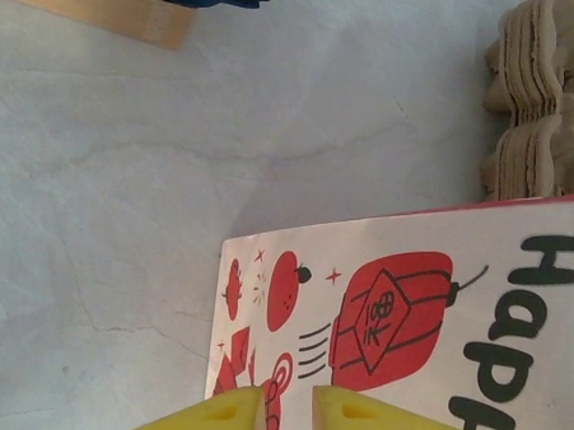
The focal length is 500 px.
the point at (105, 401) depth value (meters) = 0.295
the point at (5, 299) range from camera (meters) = 0.280
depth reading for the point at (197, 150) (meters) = 0.337
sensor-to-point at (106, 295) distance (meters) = 0.302
